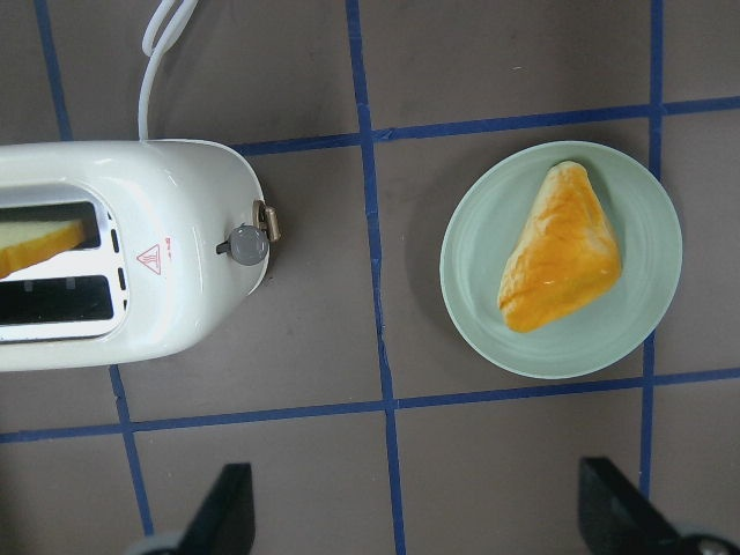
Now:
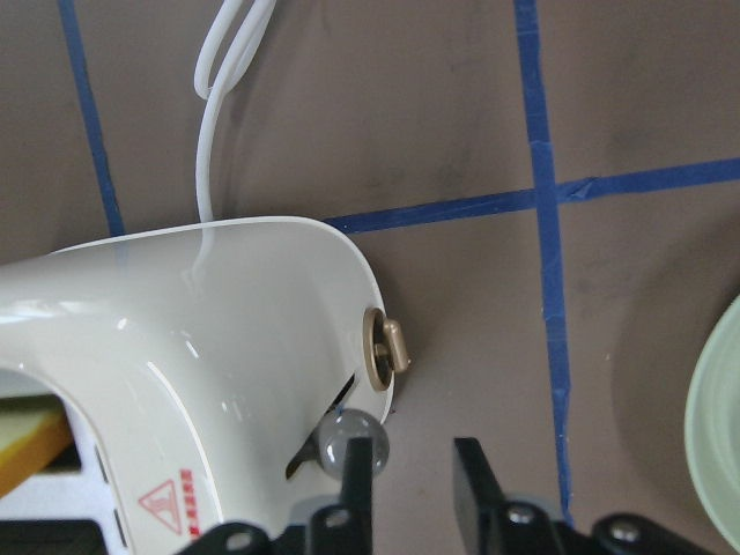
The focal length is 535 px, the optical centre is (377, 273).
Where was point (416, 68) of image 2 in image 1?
[289, 52]
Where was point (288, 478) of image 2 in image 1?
[217, 253]
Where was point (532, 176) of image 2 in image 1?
[358, 125]
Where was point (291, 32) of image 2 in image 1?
[208, 20]
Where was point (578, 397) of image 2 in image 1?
[385, 263]
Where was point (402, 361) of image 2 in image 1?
[276, 234]
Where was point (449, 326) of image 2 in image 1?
[307, 219]
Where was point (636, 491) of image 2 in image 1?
[419, 323]
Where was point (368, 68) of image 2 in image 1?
[258, 49]
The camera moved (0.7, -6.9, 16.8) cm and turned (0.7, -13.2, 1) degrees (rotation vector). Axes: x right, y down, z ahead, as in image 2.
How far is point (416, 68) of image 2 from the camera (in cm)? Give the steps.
Same point in image 1: (289, 52)
Lens distortion: small
Corrected for the turn = (289, 52) rotated by (-0.7, 13.2, -1) degrees = (409, 63)
Disparity in x = 409 - 416 = -7 px, too small to triangulate
Estimated depth ~ 26.2 cm
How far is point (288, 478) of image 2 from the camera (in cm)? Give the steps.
Same point in image 1: (217, 253)
Lens distortion: small
Corrected for the turn = (217, 253) rotated by (-0.7, 13.2, -1) degrees = (345, 262)
Disparity in y = 262 - 478 = -216 px
Pixels from centre = 262 - 273 = -11 px
Depth = (focal length * move down - pixels from centre * move ahead) / disparity = (535 * (-6.9) - (-11) * 16.8) / (-216) = (-3691.5 - (-184.8)) / (-216) = -3506.7 / (-216) = 16.2 cm
